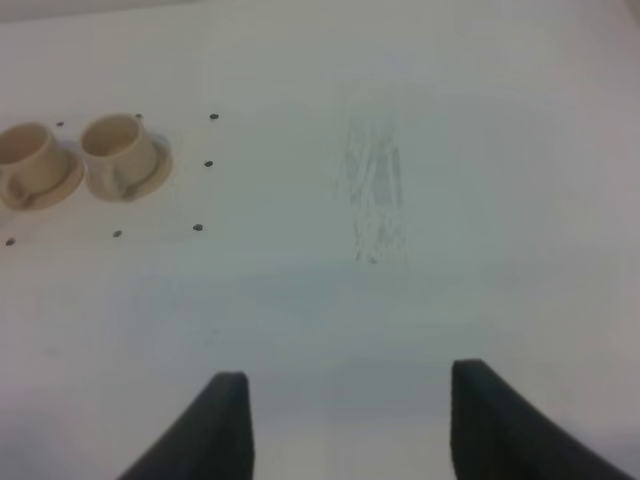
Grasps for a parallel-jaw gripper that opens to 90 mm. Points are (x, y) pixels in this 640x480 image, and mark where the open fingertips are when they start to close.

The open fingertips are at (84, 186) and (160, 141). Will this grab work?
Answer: Yes

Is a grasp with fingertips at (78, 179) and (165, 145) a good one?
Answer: Yes

